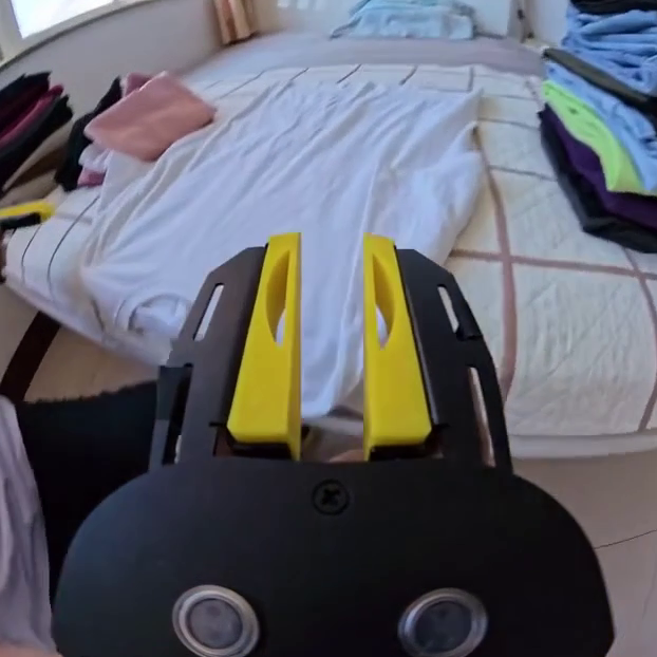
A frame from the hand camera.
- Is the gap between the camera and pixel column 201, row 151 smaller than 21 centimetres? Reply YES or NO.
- NO.
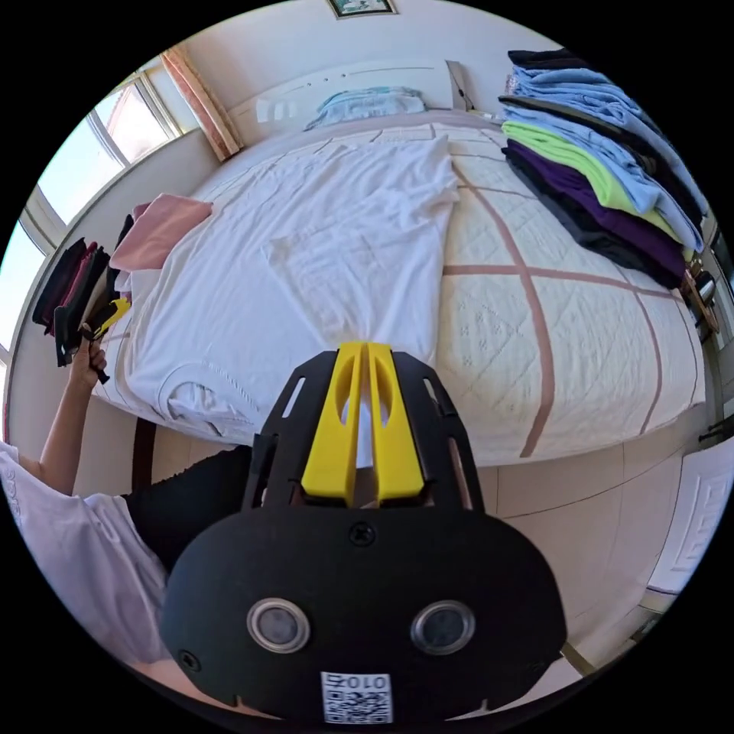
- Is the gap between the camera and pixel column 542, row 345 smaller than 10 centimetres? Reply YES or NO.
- NO.
